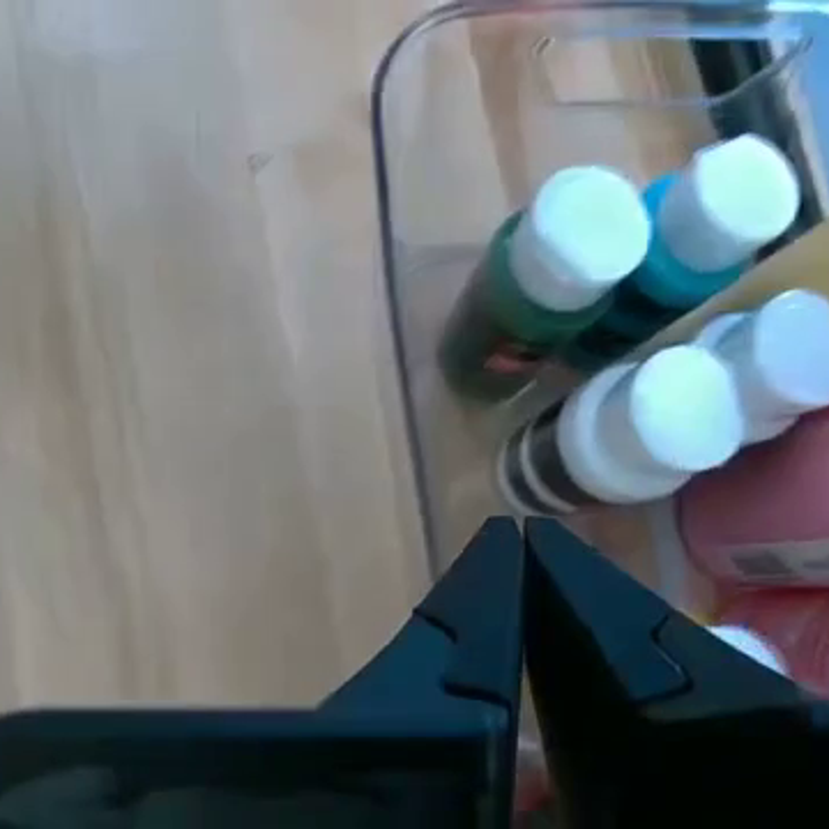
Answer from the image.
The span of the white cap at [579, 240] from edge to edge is 3.3 centimeters.
